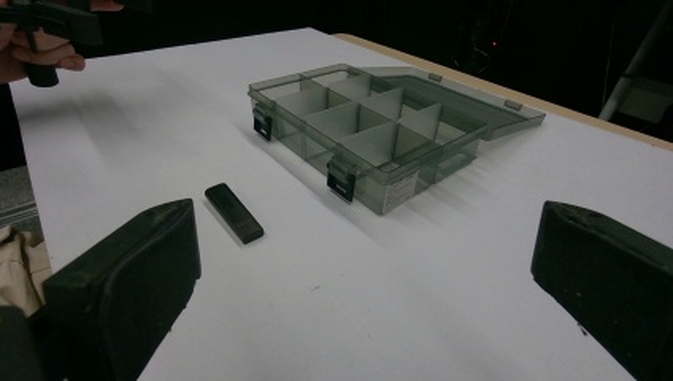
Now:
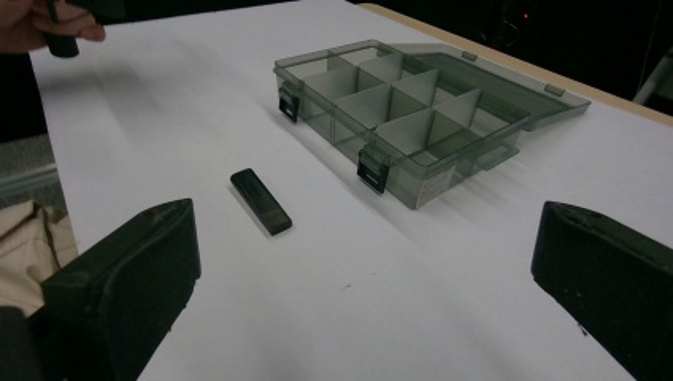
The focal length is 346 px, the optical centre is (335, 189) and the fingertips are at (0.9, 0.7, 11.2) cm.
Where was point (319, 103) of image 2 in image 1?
[290, 121]
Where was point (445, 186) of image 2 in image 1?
[410, 193]
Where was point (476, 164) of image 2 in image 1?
[438, 171]
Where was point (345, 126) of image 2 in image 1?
[316, 141]
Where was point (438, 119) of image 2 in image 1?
[403, 132]
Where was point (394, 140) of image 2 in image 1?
[360, 151]
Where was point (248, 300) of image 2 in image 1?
[220, 305]
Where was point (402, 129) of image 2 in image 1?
[367, 141]
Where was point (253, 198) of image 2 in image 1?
[227, 210]
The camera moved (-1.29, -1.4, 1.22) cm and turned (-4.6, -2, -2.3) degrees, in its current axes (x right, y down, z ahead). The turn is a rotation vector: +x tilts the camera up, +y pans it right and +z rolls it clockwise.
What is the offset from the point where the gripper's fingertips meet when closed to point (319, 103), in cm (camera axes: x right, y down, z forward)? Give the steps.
Same point in image 1: (290, 121)
Lens distortion: small
Without the rotation = (290, 121) rotated by (4.6, 2, 2.3) degrees = (305, 90)
Disparity in x = 305 - 319 = -14 px
Pixels from centre = 305 - 335 = -30 px
Depth = (focal length × move right - pixels from centre × move ahead) / disparity = (346 × (-1.29) - (-30) × 1.22) / (-14) = (-446.34 - (-36.6)) / (-14) = -409.74 / (-14) = 29.3 cm
Right of the camera = (x - centre x) × depth / focal length = (319 - 335) × 29.3 / 346 = -1.4 cm
Down from the camera = (y - centre y) × depth / focal length = (103 - 189) × 29.3 / 346 = -7.3 cm
From the fingertips = (right, down, depth) - fingertips = (-1.4, -7.3, 29.3) - (0.9, 0.7, 11.2) = (-2.3, -8.0, 18.1) cm
Is that point where the fingertips would close? no
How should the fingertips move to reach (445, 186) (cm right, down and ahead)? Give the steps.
Same point in image 1: (410, 193)
Lens distortion: small
Without the rotation = (410, 193) rotated by (4.6, 2, 2.3) degrees = (423, 168)
Disparity in x = 423 - 445 = -22 px
Pixels from centre = 423 - 335 = 88 px
Depth = (focal length × move right - pixels from centre × move ahead) / disparity = (346 × (-1.29) - 88 × 1.22) / (-22) = (-446.34 - 107.36) / (-22) = -553.7 / (-22) = 25.2 cm
Right of the camera = (x - centre x) × depth / focal length = (445 - 335) × 25.2 / 346 = 8.0 cm
Down from the camera = (y - centre y) × depth / focal length = (186 - 189) × 25.2 / 346 = -0.2 cm
From the fingertips = (right, down, depth) - fingertips = (8.0, -0.2, 25.2) - (0.9, 0.7, 11.2) = (7.1, -0.9, 14.0) cm
Is that point where the fingertips would close? no
